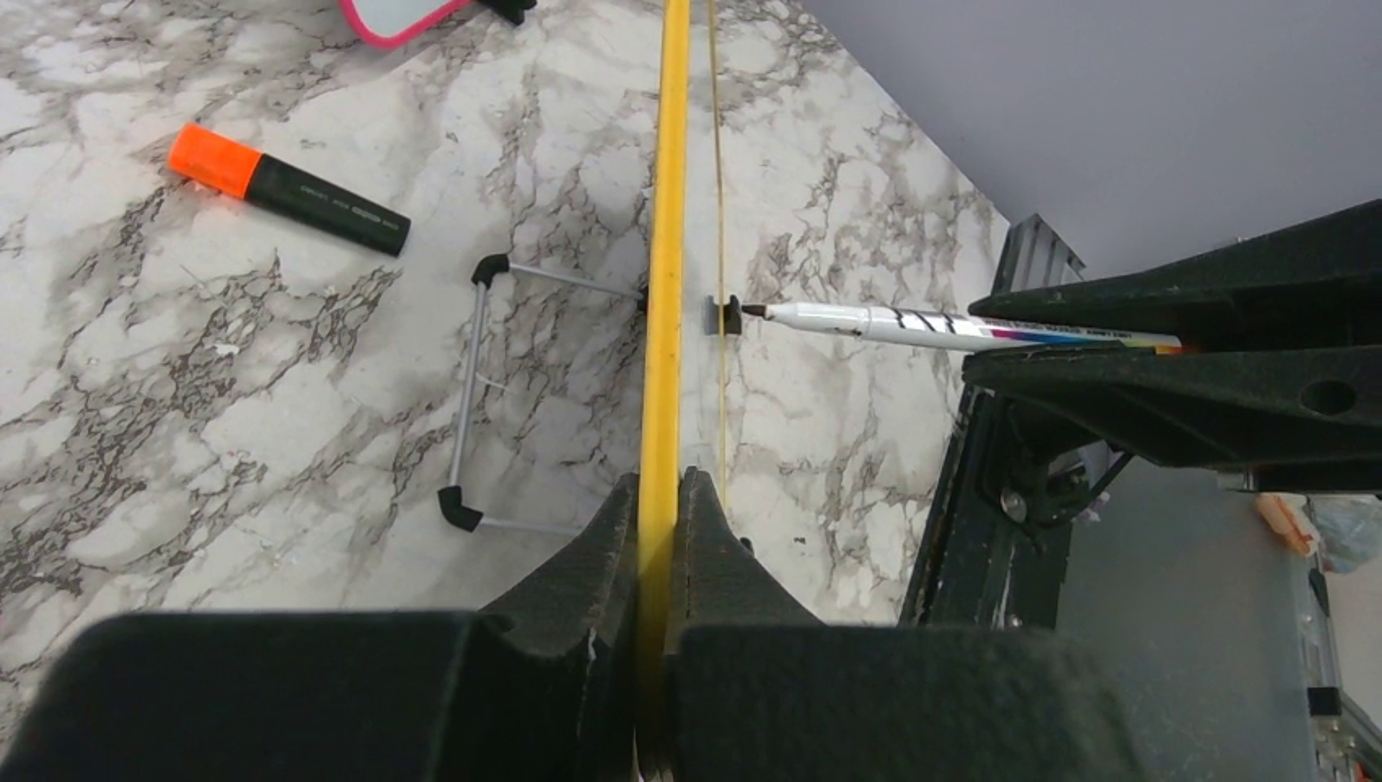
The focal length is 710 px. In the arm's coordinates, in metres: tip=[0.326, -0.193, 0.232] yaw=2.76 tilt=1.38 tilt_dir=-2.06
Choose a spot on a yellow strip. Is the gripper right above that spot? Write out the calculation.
Yellow strip: at (668, 171)
Going straight down, the gripper lands at: (439, 636)
Error right in the picture ≈ -0.015 m (measured in the arm's xy plane; from this camera angle, the point appears right of the landing spot)
Error up in the picture ≈ 0.056 m
Picture right, in the arm's axes = (cos(yaw), sin(yaw)) = (cos(2.76), sin(2.76)) = (-0.928, 0.372)
Picture up, in the arm's axes = (-sin(yaw), cos(yaw)) = (-0.372, -0.928)
Move = error right × picture right + error up × picture up = -0.015 × (-0.928, 0.372) + 0.056 × (-0.372, -0.928) = (-0.007, -0.058) m
Goal = tip + move = (0.326, -0.193) + (-0.007, -0.058) = (0.319, -0.251) m
Distance to move = √((-0.007)² + (-0.058)²) = 0.058 m
Lined up (within 0.02 m)? 0.058 ≥ 0.02, so no
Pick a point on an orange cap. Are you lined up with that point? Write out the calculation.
Orange cap: at (209, 158)
Going straight down, the gripper lands at: (439, 636)
Error right in the picture ≈ -0.141 m
Error up in the picture ≈ 0.196 m
Picture right, in the arm's axes = (cos(yaw), sin(yaw)) = (cos(2.76), sin(2.76)) = (-0.928, 0.372)
Picture up, in the arm's axes = (-sin(yaw), cos(yaw)) = (-0.372, -0.928)
Move = error right × picture right + error up × picture up = -0.141 × (-0.928, 0.372) + 0.196 × (-0.372, -0.928) = (0.058, -0.234) m
Goal = tip + move = (0.326, -0.193) + (0.058, -0.234) = (0.384, -0.427) m
Distance to move = √(0.058² + (-0.234)²) = 0.241 m
Lined up (within 0.02 m)? 0.241 ≥ 0.02, so no
